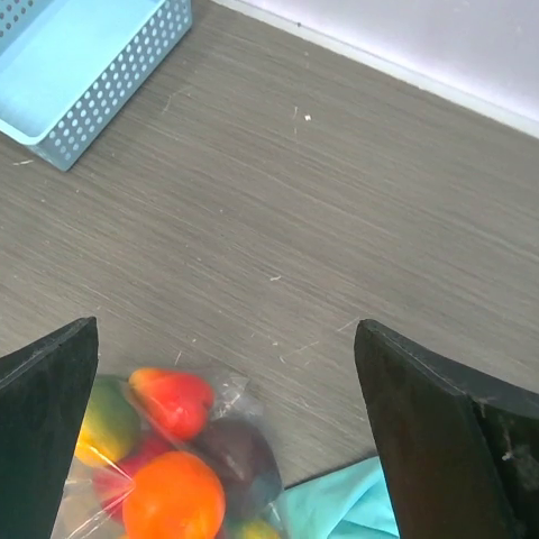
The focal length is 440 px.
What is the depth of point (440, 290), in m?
0.48
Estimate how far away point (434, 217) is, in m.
0.50
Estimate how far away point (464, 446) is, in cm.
8.0
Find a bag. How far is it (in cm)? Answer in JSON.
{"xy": [175, 463], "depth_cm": 33.4}
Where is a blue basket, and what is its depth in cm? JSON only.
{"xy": [46, 70], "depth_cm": 57.8}
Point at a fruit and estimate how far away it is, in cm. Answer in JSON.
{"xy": [177, 399], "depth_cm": 38.5}
